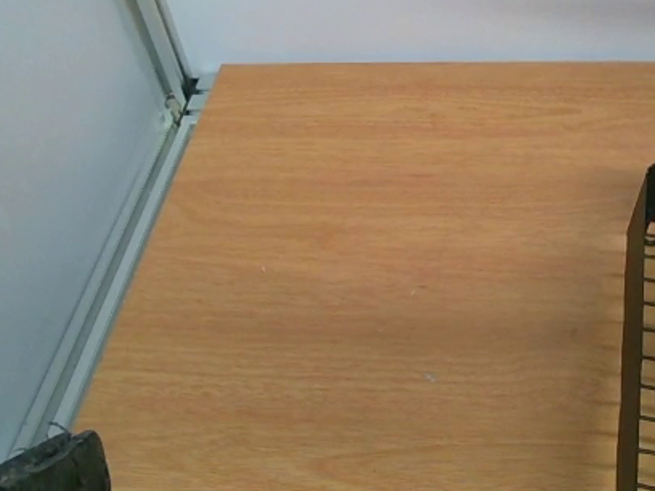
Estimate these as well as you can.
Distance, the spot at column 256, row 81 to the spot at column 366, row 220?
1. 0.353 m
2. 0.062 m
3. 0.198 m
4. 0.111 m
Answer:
3
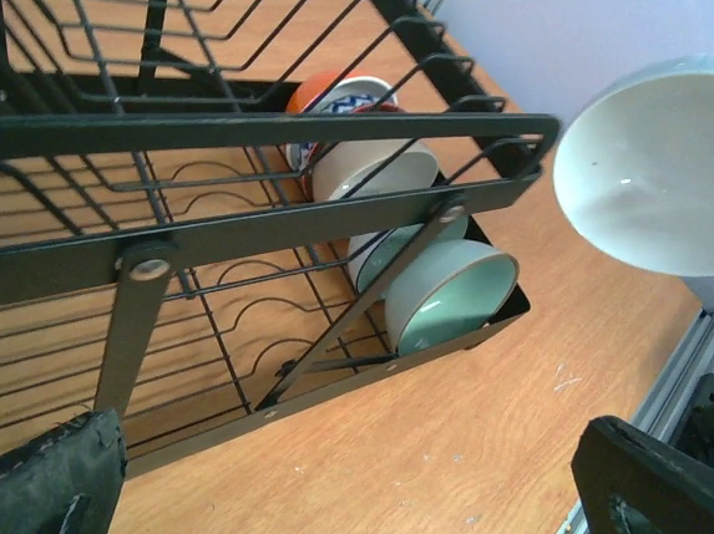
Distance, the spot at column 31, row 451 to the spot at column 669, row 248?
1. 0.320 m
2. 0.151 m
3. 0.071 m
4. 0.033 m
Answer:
1
